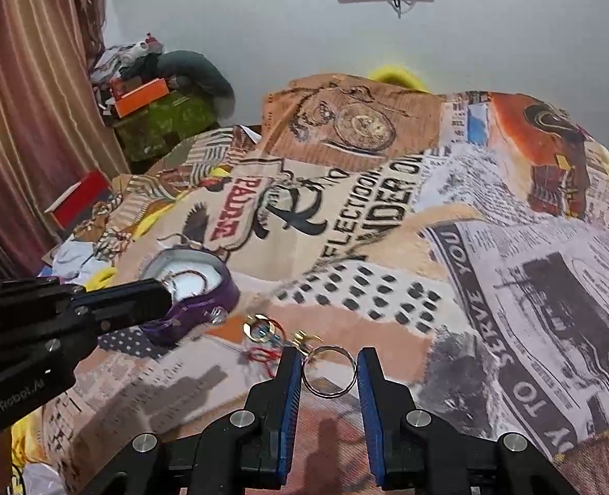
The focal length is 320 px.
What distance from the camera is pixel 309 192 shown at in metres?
0.379

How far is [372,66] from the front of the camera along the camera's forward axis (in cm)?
128.3

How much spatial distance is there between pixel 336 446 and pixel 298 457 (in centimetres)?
2.0

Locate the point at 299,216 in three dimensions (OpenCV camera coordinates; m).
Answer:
(-0.005, -0.034, 0.358)

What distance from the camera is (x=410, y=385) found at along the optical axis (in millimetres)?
162

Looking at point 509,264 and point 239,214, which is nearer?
point 509,264

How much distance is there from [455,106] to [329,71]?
35.42 inches

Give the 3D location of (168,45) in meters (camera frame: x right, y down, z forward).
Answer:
(-0.854, -1.268, 1.562)

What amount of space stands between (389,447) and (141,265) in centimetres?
36.1

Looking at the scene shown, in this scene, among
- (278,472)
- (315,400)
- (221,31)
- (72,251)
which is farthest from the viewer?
(221,31)

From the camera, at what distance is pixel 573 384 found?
13.4 centimetres

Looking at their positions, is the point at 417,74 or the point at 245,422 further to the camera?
the point at 417,74

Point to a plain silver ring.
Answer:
(328, 371)

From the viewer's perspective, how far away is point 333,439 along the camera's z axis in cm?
14.4

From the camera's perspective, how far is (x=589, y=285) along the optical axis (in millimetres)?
202

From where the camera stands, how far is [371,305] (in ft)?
0.707

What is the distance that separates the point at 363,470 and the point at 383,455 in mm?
84

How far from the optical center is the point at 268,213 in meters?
0.375
